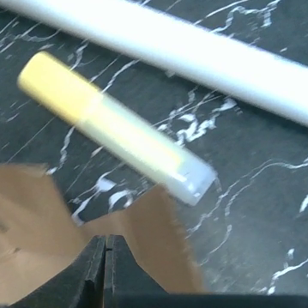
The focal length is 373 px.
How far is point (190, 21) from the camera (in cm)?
21.3
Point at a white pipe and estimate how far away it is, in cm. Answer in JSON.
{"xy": [240, 67], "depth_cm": 18.3}
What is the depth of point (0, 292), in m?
0.206
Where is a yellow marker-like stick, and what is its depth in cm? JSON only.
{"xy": [116, 128], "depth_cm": 19.6}
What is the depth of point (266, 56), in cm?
18.1
